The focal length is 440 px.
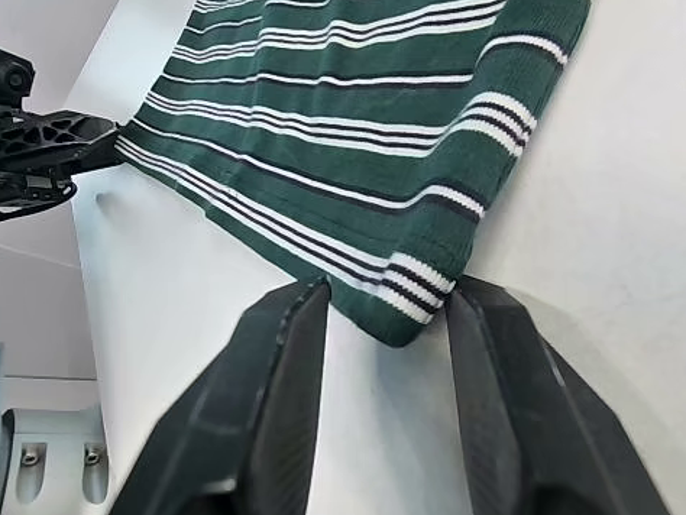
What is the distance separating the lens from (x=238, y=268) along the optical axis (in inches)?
6.95

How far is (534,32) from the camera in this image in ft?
0.34

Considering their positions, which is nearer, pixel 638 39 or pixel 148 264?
pixel 638 39

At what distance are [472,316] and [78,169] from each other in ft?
1.13

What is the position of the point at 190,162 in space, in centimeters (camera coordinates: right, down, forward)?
(-8.4, -5.2, 25.2)

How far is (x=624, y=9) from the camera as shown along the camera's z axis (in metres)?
0.10

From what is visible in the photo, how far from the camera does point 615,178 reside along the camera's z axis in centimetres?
8.8

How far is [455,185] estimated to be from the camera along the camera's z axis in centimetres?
10.1

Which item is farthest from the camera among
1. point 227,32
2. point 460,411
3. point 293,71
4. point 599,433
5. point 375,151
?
point 227,32

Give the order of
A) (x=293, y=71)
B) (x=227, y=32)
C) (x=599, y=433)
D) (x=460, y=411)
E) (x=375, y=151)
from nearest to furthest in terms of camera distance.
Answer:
(x=599, y=433), (x=460, y=411), (x=375, y=151), (x=293, y=71), (x=227, y=32)

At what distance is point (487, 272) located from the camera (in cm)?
10.0

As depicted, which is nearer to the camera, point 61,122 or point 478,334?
point 478,334

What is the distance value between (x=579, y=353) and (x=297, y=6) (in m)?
0.20

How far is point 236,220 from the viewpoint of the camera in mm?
190

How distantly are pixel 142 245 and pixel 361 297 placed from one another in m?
0.20

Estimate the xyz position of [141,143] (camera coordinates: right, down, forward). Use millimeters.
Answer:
(-140, -79, 322)

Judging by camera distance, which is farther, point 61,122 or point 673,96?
point 61,122

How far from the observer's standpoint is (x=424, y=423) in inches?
3.80

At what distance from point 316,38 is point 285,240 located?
0.09 meters

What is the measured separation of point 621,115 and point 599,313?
1.69 inches

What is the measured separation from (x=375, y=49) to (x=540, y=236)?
0.323 ft

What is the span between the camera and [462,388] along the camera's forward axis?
7.7 cm

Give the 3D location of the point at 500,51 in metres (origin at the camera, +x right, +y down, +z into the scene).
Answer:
(0.039, -0.051, 0.109)
